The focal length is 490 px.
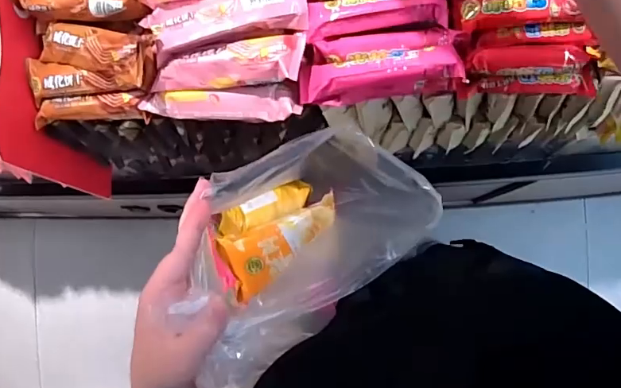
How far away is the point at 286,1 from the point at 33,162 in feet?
0.980

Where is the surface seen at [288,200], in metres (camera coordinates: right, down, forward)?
(-0.024, 0.007, 0.538)

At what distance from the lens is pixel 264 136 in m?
0.483

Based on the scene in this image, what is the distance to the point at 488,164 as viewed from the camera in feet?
2.280

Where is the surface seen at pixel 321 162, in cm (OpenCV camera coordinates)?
(1.9, -5.1, 80.2)

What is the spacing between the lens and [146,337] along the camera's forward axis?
0.978 ft

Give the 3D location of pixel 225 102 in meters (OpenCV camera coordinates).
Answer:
(-0.070, -0.075, 0.395)

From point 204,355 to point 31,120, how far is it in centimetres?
28.9

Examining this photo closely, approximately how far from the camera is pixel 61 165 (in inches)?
18.93

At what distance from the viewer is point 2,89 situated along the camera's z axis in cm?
36.7

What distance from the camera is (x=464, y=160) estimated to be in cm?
67.9

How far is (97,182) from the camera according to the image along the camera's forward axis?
1.860 ft

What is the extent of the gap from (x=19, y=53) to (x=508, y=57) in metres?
0.434

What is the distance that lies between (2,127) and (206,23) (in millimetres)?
212

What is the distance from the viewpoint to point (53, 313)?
4.914 ft

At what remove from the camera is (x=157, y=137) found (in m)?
0.460
